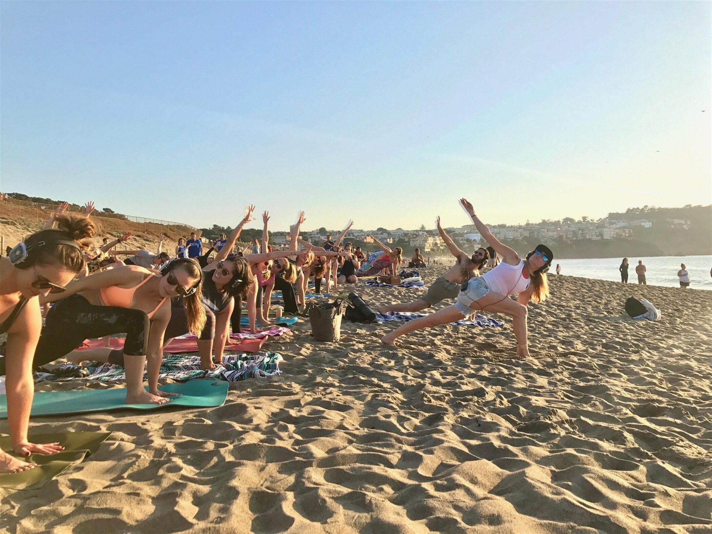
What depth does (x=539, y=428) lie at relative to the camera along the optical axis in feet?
10.8

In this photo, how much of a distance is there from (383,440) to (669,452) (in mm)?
1812

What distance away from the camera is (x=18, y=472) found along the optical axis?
2355 millimetres

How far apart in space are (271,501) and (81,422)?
5.72 ft

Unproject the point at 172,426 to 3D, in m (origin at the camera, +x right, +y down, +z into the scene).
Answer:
(-1.24, 1.08, 3.10)

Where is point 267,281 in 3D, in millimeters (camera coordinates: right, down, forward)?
(-1545, 260, 7973)

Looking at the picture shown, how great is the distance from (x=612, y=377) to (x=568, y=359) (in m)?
0.80

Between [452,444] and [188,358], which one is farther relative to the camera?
[188,358]

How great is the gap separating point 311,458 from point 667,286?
25804 millimetres

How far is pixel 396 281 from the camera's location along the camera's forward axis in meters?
15.8

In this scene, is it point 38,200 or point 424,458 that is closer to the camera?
point 424,458

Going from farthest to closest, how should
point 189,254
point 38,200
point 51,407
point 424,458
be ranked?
point 38,200, point 189,254, point 51,407, point 424,458

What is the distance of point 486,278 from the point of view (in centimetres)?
578

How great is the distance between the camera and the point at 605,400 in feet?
12.9

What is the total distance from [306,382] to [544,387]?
2255mm

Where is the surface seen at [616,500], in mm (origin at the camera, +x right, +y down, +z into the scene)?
(1297, 1165, 2281)

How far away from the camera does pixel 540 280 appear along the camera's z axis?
583 cm

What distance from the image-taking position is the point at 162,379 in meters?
4.43

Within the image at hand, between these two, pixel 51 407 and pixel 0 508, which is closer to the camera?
pixel 0 508

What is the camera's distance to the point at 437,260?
65188 millimetres

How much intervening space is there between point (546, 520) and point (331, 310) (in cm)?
437

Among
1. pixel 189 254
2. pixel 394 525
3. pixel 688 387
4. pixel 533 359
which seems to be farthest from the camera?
pixel 189 254

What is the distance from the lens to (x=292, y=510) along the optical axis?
2.14 meters
